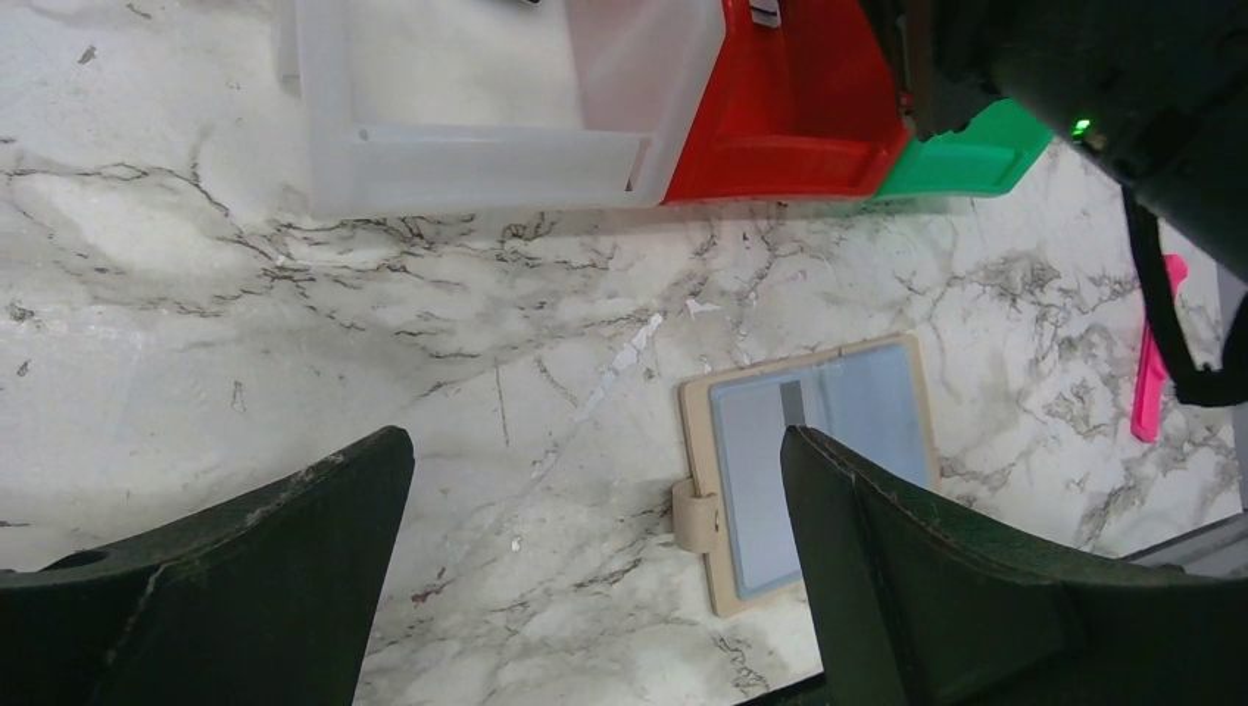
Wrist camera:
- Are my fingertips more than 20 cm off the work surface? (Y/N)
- N
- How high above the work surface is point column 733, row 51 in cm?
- 7.5 cm
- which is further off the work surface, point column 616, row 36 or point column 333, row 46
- point column 333, row 46
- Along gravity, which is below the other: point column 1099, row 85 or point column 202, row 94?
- point column 202, row 94
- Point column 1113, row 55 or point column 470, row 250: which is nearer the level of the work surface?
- point column 470, row 250
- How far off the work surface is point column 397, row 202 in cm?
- 3.1 cm
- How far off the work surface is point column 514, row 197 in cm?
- 3.1 cm
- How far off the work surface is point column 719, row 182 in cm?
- 3.7 cm
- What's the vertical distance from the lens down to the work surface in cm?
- 22.5 cm
